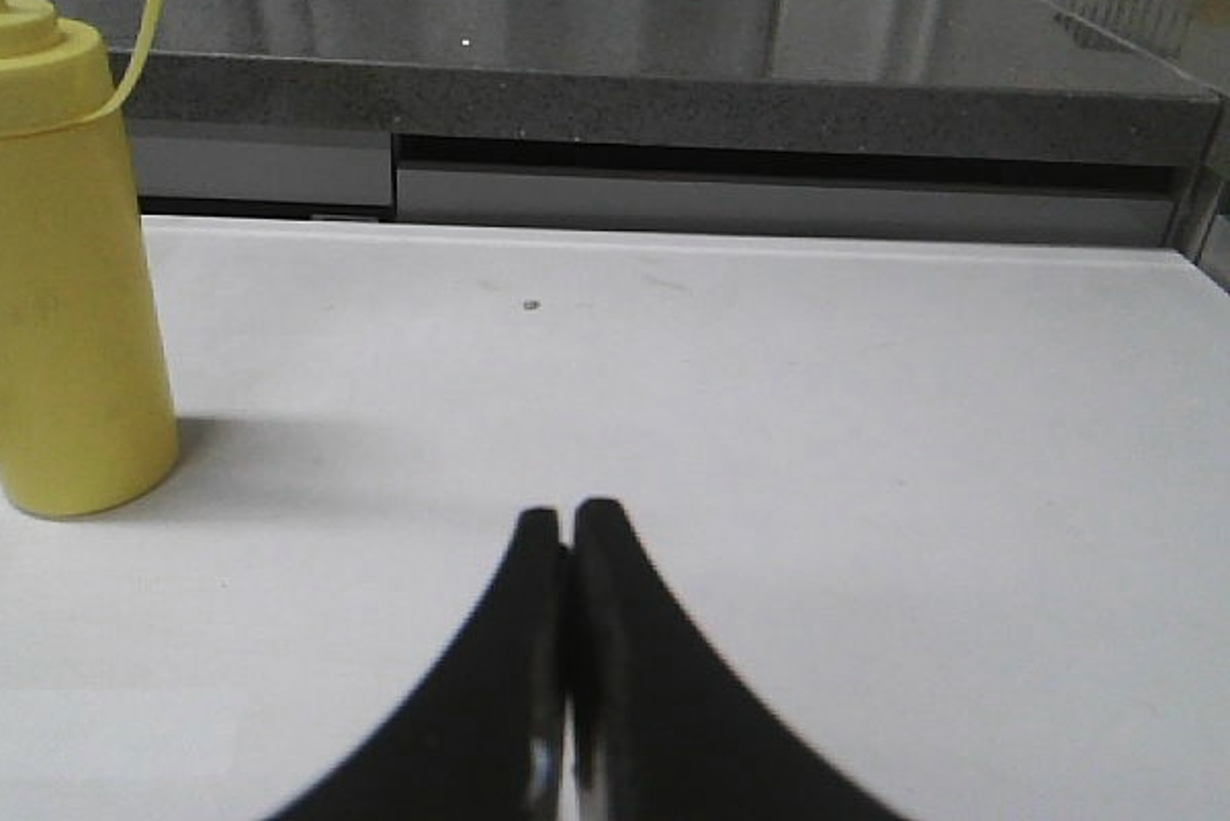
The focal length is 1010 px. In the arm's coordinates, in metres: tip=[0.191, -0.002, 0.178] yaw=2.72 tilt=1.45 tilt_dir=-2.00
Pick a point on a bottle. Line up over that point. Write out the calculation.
Bottle: at (27, 177)
Going straight down, the gripper lands: below the image
Gap right in the image ≈ -0.159 m
Gap up in the image ≈ 0.189 m
Image right, in the arm's axes = (cos(yaw), sin(yaw)) = (cos(2.72), sin(2.72)) = (-0.912, 0.409)
Image up, in the arm's axes = (-sin(yaw), cos(yaw)) = (-0.409, -0.912)
Move = gap right × image right + gap up × image up = -0.159 × (-0.912, 0.409) + 0.189 × (-0.409, -0.912) = (0.068, -0.237) m
Target = tip + move = (0.191, -0.002) + (0.068, -0.237) = (0.259, -0.239) m
Distance to move = √(0.068² + (-0.237)²) = 0.247 m
Lined up before the move (within 0.02 m)? 0.247 ≥ 0.02, so no
